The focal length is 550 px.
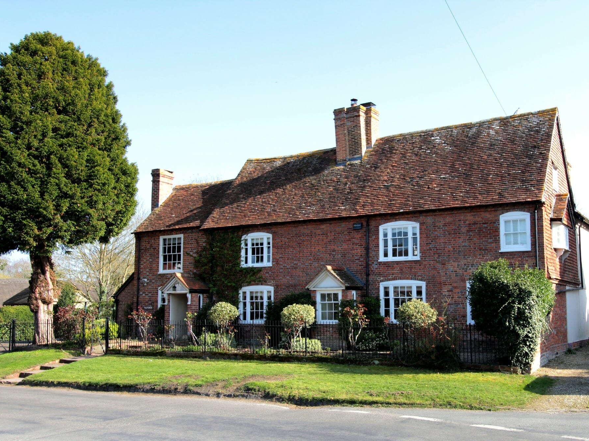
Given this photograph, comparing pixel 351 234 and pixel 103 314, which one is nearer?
pixel 351 234

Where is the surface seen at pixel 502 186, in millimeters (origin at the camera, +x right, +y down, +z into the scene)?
(7714, -1276, 20276)

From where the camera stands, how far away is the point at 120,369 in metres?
18.7

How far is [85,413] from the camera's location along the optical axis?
12243 mm

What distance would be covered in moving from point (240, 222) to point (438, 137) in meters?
9.87

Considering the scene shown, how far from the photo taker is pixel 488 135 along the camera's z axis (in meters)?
23.1

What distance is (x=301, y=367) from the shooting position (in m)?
17.4

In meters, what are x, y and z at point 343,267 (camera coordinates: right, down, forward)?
(2.07, 1.99, 22.91)

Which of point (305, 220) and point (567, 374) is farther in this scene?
point (305, 220)

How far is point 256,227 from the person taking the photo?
25435 mm

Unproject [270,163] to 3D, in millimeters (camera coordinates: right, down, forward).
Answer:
(-1251, -3062, 29319)

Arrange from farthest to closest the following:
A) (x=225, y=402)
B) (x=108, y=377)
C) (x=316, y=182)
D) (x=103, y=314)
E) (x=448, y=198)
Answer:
1. (x=103, y=314)
2. (x=316, y=182)
3. (x=448, y=198)
4. (x=108, y=377)
5. (x=225, y=402)

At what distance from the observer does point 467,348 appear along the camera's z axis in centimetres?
1888

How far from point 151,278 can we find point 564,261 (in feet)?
64.7

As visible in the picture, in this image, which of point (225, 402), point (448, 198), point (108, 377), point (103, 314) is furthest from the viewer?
point (103, 314)

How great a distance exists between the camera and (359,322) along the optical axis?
19639 mm

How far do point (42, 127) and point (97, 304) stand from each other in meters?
17.0

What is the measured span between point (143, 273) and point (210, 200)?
525cm

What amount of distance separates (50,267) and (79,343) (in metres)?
4.40

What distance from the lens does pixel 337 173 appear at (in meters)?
25.8

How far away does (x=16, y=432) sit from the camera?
10.3 metres

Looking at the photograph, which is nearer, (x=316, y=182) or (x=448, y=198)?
(x=448, y=198)

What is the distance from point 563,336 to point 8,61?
26.2 meters
